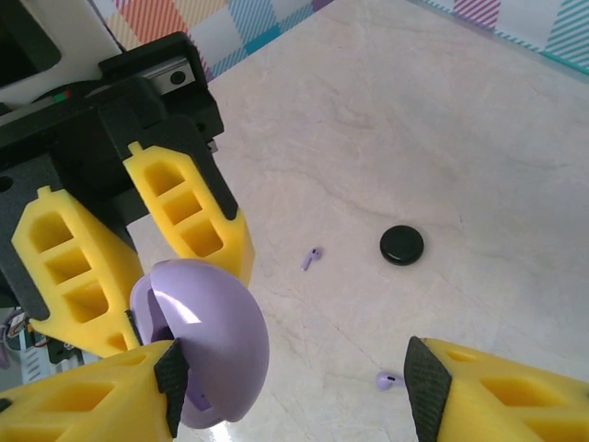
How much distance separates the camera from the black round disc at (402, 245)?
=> 41.4 centimeters.
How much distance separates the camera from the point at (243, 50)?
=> 76.2 centimeters.
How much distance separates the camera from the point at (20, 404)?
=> 6.1 centimeters.
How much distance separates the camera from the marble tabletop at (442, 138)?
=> 49.0 centimeters.
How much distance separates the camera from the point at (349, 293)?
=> 42.0 centimeters.
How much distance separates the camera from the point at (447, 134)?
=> 49.0 centimeters.
